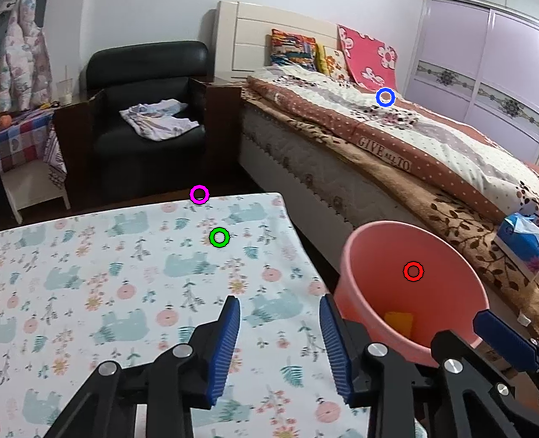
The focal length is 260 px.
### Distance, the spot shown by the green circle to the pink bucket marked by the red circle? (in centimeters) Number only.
30.7

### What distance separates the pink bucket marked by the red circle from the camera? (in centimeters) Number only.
36.6

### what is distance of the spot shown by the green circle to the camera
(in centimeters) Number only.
33.9

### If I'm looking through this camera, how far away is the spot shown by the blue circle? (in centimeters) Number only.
172.5

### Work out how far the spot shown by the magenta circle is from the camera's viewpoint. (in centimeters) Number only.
128.7

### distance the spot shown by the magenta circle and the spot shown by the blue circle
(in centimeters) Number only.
156.1

